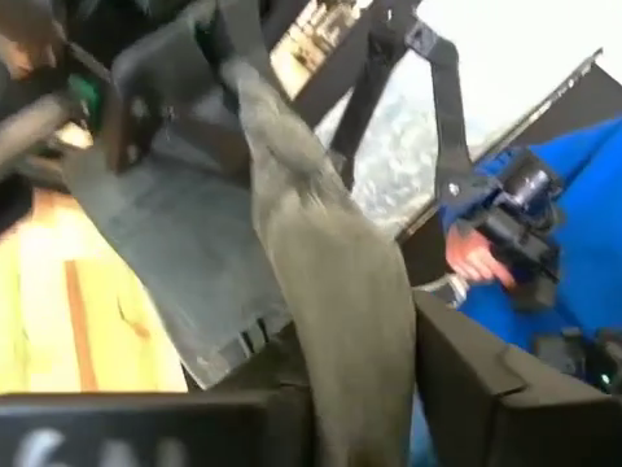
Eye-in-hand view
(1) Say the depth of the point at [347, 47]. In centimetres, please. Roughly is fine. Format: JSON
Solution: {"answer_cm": 224}
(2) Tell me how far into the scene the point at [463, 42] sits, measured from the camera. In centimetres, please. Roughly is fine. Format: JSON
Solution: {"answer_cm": 211}
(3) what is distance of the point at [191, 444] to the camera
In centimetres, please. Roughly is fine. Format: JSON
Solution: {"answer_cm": 4}
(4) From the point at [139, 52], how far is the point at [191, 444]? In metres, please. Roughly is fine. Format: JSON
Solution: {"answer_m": 0.12}
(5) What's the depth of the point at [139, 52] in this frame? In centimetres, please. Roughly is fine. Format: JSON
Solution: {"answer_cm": 12}
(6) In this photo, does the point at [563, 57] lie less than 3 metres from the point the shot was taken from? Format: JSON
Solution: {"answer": true}
